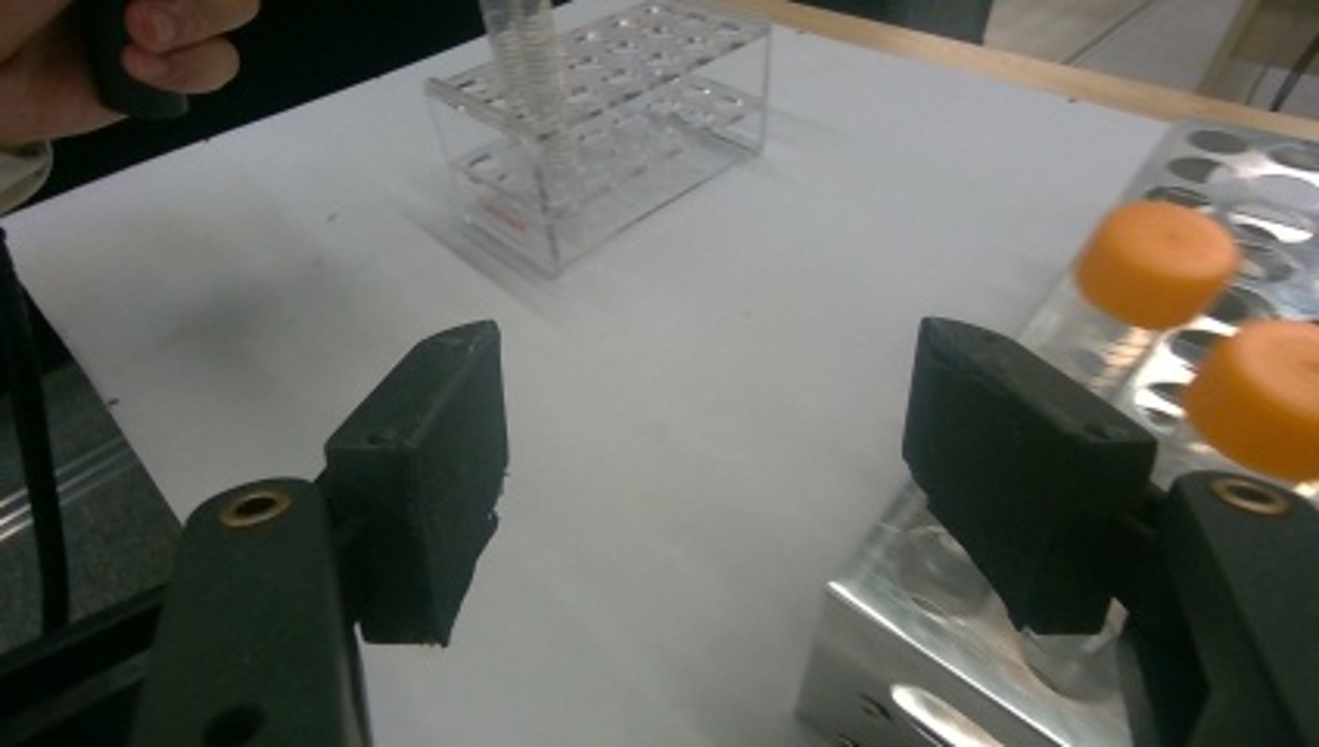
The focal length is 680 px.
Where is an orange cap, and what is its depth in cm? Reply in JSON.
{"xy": [1161, 256], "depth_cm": 10.7}
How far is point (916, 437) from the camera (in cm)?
10.0
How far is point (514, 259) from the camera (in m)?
0.331
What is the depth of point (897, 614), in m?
0.125
